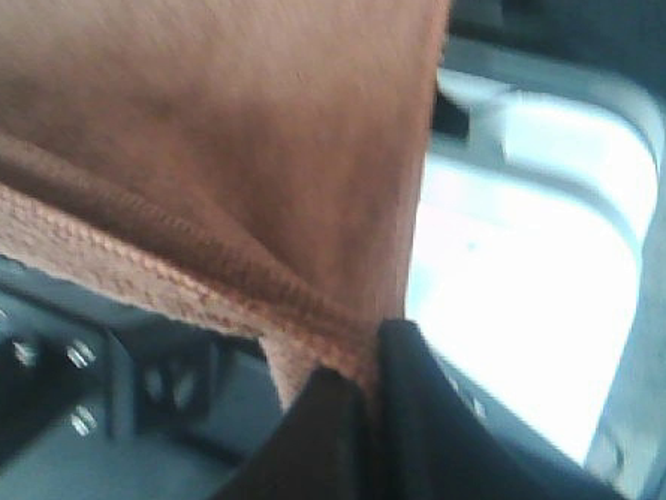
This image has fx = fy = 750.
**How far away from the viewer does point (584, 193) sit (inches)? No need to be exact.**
Depth: 17 in.

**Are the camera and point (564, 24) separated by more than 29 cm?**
No

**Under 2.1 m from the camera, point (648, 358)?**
Yes

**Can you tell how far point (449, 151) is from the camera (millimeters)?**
I'd say 460 mm.

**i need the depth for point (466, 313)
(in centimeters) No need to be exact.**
48 cm.

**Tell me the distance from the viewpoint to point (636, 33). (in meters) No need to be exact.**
Depth: 0.21 m.

